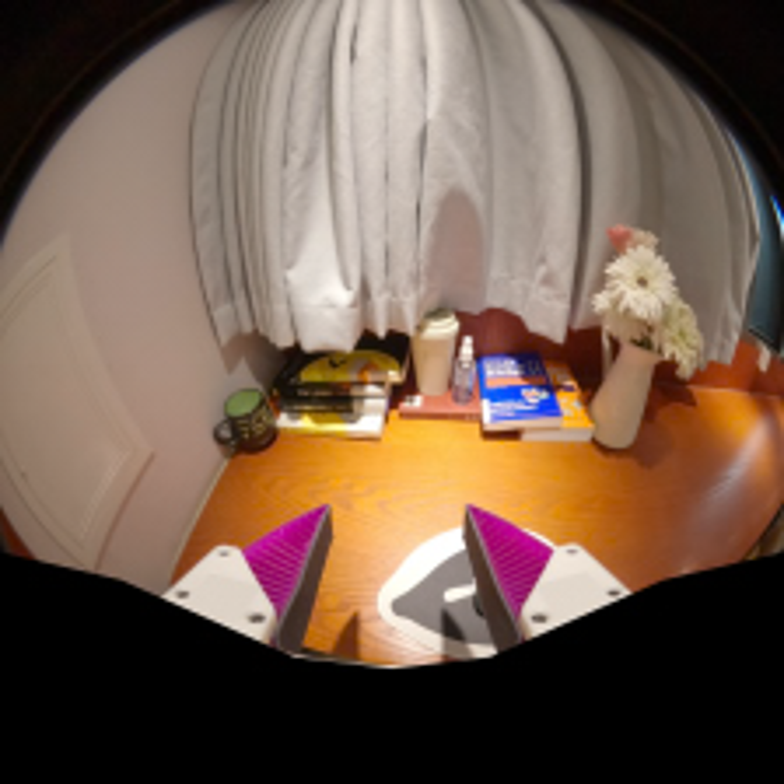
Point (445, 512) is 0 cm above the work surface.
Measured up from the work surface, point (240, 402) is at 10 cm.
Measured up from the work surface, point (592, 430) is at 3 cm.
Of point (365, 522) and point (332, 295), point (332, 295) is higher.
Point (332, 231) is 36 cm above the work surface.
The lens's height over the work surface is 41 cm.
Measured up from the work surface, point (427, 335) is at 17 cm.
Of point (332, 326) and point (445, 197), point (445, 197) is higher.
